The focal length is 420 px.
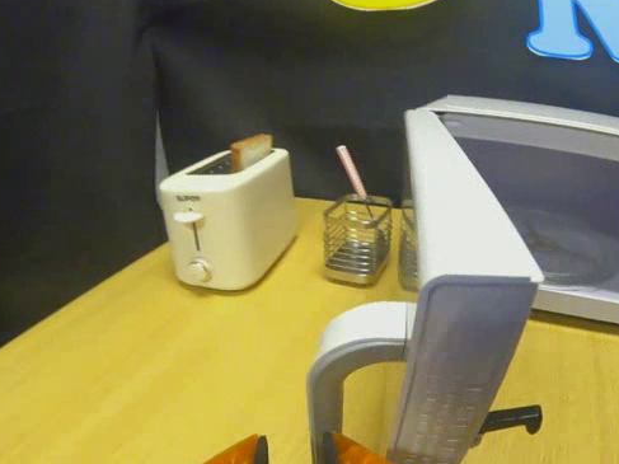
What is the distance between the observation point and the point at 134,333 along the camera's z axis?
1.471 ft

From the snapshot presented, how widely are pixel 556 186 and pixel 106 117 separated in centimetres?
86.7

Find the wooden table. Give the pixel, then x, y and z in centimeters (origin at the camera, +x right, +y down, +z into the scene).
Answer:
[131, 376], at (-18.3, 16.6, 37.5)

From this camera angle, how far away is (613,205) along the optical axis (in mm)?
471

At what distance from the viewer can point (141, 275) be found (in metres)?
0.585

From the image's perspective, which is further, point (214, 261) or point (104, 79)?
point (104, 79)

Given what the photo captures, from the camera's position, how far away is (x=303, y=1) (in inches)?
27.83

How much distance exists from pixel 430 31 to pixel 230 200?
502mm

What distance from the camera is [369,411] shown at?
1.035 feet

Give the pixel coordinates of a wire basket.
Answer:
(356,238)

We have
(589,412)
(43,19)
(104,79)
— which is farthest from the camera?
(104,79)

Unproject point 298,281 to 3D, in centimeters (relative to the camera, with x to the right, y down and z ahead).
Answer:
(-1.5, 7.3, 53.2)

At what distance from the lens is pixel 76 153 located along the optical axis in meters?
0.768

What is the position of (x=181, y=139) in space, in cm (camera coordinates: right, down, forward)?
(-30.6, -26.3, 95.4)

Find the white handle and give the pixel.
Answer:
(343, 356)

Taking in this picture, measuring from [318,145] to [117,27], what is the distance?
561 millimetres

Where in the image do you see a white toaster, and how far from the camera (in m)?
[229, 218], 0.473 m

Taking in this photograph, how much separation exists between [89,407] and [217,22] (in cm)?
86.6

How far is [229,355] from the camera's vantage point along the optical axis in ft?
1.321

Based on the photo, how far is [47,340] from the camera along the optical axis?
439 mm
